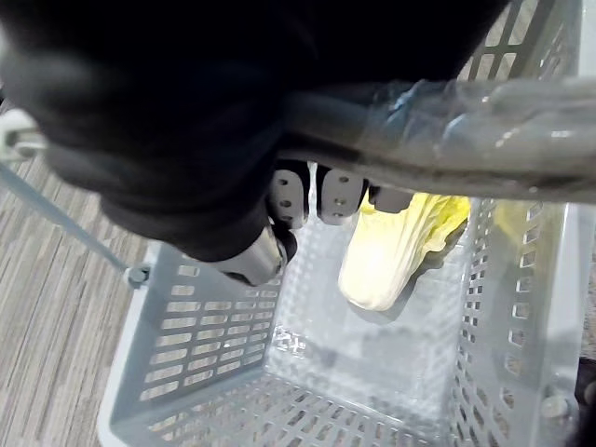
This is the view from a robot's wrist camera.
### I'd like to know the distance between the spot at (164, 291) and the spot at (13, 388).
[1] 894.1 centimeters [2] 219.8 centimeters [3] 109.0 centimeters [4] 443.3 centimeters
[3]

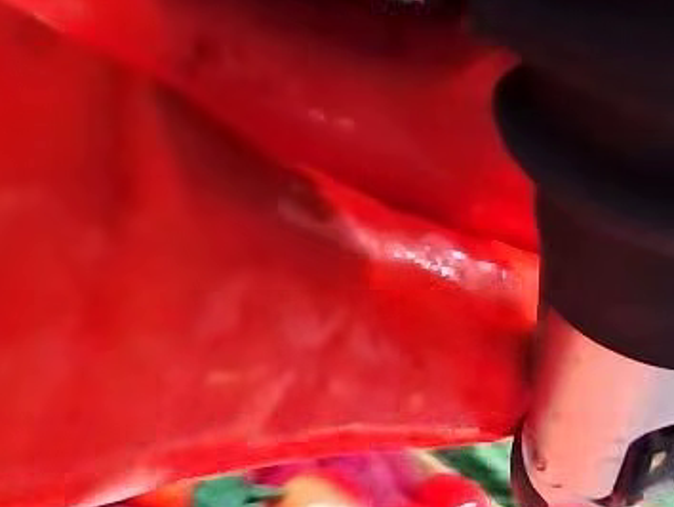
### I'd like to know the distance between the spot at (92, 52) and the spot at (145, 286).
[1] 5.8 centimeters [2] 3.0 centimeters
[2]

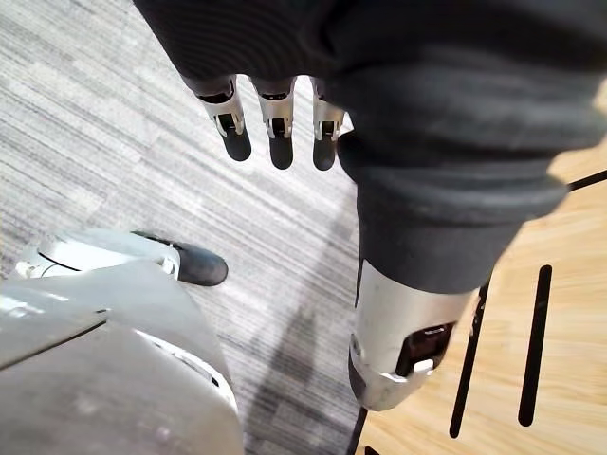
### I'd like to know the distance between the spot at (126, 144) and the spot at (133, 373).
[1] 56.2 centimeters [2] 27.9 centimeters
[1]

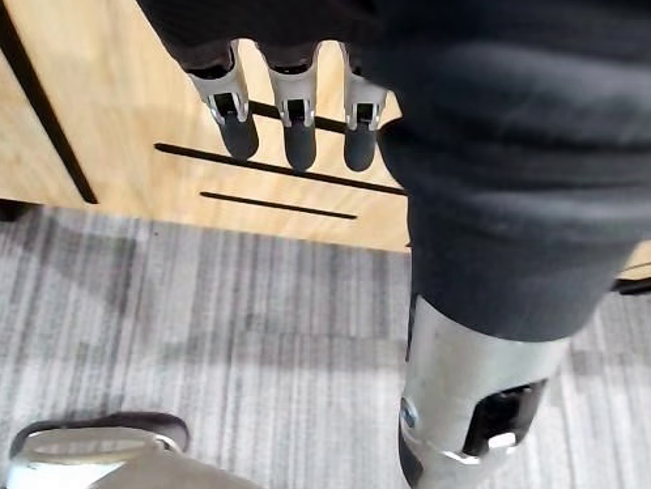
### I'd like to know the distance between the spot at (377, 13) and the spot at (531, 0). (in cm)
2.3 centimeters

